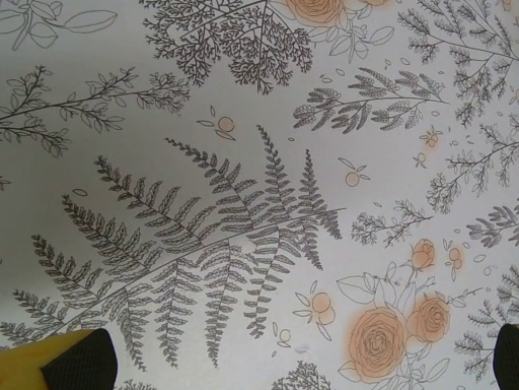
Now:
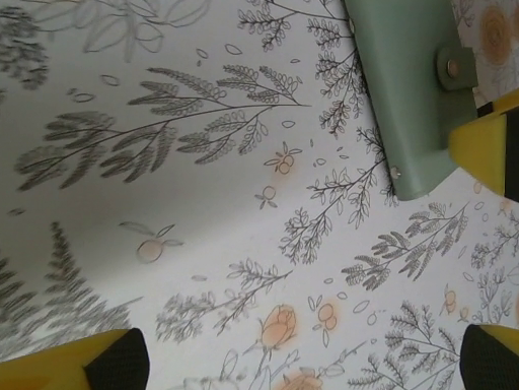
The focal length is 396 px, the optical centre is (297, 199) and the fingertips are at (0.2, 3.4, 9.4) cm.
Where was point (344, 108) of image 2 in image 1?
[471, 109]
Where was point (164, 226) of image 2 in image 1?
[361, 165]
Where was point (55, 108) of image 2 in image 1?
[313, 84]
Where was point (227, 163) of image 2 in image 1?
[398, 132]
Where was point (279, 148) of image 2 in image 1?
[429, 129]
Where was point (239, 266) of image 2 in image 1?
[401, 203]
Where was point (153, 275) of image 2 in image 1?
[352, 196]
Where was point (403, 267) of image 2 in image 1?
[512, 237]
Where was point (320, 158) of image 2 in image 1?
[455, 141]
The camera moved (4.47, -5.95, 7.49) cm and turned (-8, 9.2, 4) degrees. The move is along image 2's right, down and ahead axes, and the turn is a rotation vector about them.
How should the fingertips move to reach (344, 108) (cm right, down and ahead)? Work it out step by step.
In image 1: (471, 109)
Lens distortion: small
Corrected for the turn = (471, 109) rotated by (8, -9.2, -4) degrees = (397, 45)
Shift in y = 45 - 108 = -63 px
Pixels from centre = 45 - 199 = -154 px
Depth = (focal length * move down - pixels from centre * move ahead) / shift = (396 * (-5.95) - (-154) * 7.49) / (-63) = (-2356.2 - (-1153.46)) / (-63) = -1202.74 / (-63) = 19.1 cm
Right of the camera = (x - centre x) * depth / focal length = (344 - 297) * 19.1 / 396 = 2.3 cm
Down from the camera = (y - centre y) * depth / focal length = (108 - 199) * 19.1 / 396 = -4.4 cm
From the fingertips = (right, down, depth) - fingertips = (2.3, -4.4, 19.1) - (0.2, 3.4, 9.4) = (2.1, -7.8, 9.7) cm
If I closed now, would that point be between the fingertips? no
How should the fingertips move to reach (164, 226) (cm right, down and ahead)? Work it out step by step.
In image 1: (361, 165)
Lens distortion: small
Corrected for the turn = (361, 165) rotated by (8, -9.2, -4) degrees = (293, 107)
Shift in x = 293 - 164 = 129 px
Pixels from centre = 293 - 297 = -4 px
Depth = (focal length * move right - pixels from centre * move ahead) / shift = (396 * 4.47 - (-4) * 7.49) / 129 = (1770.12 - (-29.96)) / 129 = 1800.08 / 129 = 14.0 cm
Right of the camera = (x - centre x) * depth / focal length = (164 - 297) * 14.0 / 396 = -4.7 cm
Down from the camera = (y - centre y) * depth / focal length = (226 - 199) * 14.0 / 396 = 1.0 cm
From the fingertips = (right, down, depth) - fingertips = (-4.7, 1.0, 14.0) - (0.2, 3.4, 9.4) = (-4.9, -2.4, 4.6) cm
If I closed now, would that point be between the fingertips? no
